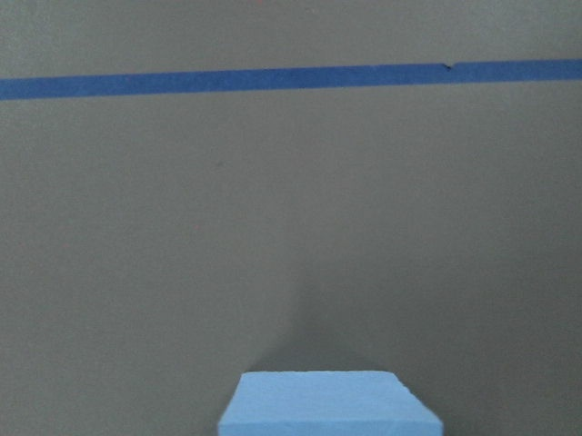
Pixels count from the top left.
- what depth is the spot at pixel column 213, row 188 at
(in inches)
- 7 inches
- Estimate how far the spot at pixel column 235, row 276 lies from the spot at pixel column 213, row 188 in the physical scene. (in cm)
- 4 centimeters
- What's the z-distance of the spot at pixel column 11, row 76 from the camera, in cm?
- 19 centimeters
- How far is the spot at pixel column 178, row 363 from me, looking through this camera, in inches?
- 7 inches
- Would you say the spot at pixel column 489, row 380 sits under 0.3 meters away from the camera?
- yes
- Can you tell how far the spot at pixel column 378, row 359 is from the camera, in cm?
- 17 centimeters
